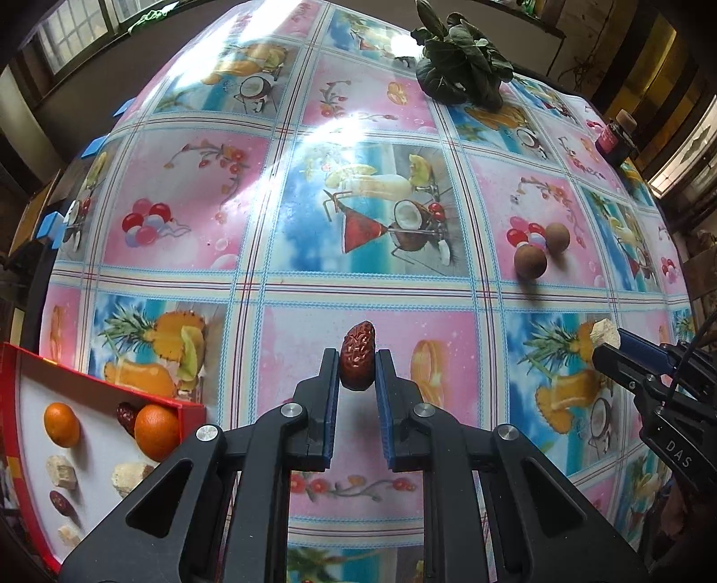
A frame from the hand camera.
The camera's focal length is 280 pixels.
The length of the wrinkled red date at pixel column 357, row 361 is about 3.0 cm.
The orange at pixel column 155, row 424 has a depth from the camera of 9.9 cm.
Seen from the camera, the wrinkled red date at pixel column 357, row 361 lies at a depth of 11.7 cm.
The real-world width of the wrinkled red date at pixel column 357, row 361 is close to 1.5 cm.
